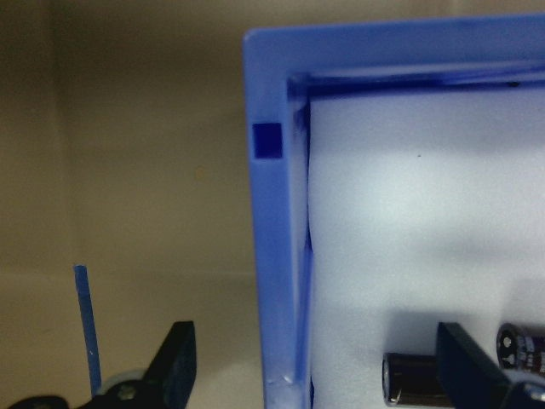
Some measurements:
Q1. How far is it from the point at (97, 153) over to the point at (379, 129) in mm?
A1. 174

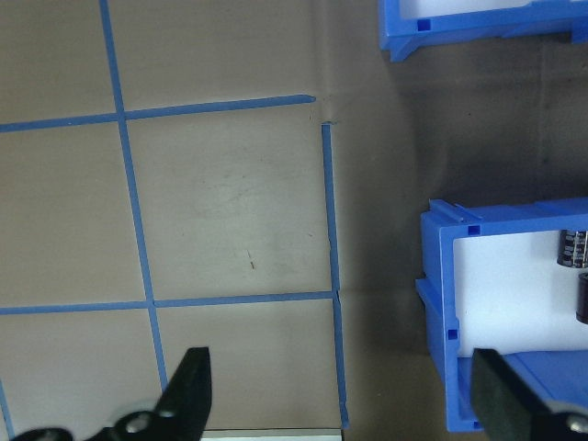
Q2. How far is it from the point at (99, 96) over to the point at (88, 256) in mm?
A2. 207

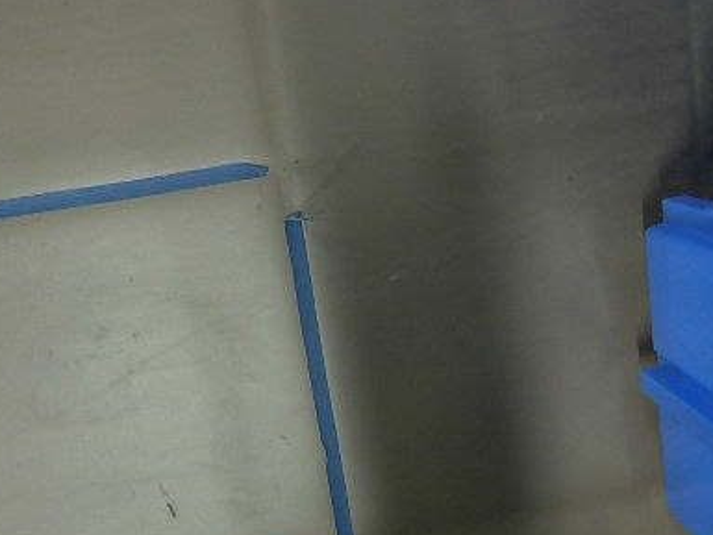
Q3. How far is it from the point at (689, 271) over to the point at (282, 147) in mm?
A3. 232

